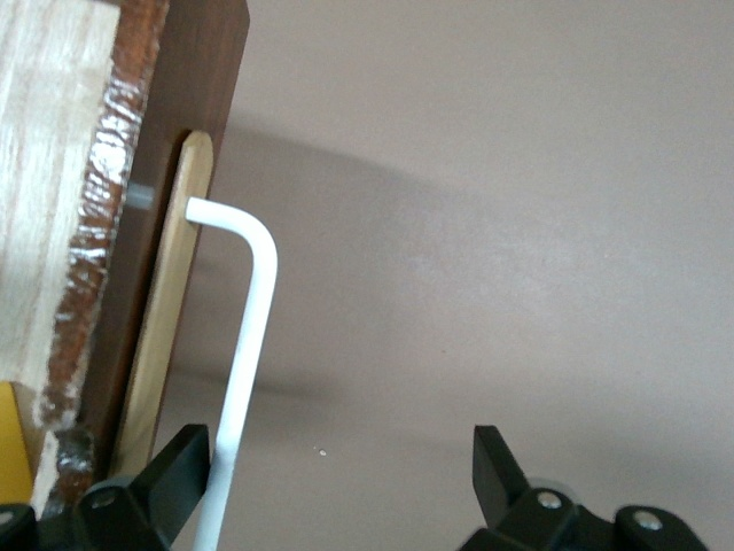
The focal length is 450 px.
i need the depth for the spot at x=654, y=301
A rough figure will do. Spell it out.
Thirty-two centimetres

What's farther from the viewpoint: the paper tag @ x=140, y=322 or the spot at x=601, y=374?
Not in the image

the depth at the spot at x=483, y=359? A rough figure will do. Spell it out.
Thirty-one centimetres

